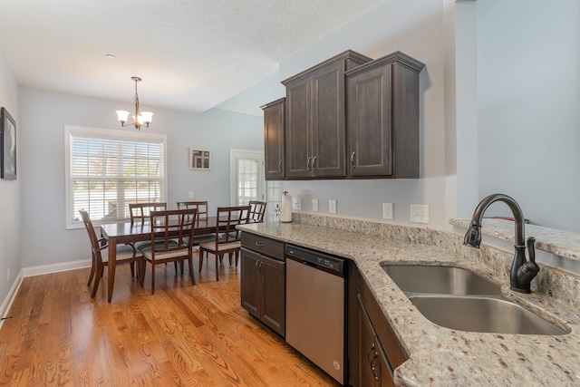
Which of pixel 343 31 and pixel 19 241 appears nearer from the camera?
pixel 343 31

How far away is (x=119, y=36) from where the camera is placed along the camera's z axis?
261 centimetres

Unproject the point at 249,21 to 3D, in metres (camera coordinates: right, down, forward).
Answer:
(-0.34, -1.46, 2.41)

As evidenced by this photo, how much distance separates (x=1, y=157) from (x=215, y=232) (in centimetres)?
224

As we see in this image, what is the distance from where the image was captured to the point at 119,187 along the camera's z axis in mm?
4578

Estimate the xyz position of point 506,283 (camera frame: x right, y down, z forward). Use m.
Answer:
(0.88, 0.37, 1.16)

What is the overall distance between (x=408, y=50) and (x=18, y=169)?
4819 millimetres

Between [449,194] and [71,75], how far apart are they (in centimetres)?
432

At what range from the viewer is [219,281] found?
12.0ft

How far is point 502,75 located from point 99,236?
5591mm

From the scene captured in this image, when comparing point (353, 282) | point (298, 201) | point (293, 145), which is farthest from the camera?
point (298, 201)

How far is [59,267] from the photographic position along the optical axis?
13.5 feet

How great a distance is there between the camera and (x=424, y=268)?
59.0 inches

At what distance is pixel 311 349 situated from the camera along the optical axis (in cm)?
190

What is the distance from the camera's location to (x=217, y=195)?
5.56 m

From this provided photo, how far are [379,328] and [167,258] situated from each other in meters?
2.90

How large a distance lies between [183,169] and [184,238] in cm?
148

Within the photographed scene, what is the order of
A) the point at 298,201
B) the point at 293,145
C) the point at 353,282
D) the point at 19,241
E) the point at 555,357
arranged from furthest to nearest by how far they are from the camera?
the point at 19,241
the point at 298,201
the point at 293,145
the point at 353,282
the point at 555,357

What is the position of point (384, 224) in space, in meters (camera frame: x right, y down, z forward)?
(0.72, 0.23, 2.14)

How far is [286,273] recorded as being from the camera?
2.08 meters

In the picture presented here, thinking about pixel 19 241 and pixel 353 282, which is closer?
pixel 353 282

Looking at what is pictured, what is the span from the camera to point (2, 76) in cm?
286

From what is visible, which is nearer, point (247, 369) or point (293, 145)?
point (247, 369)
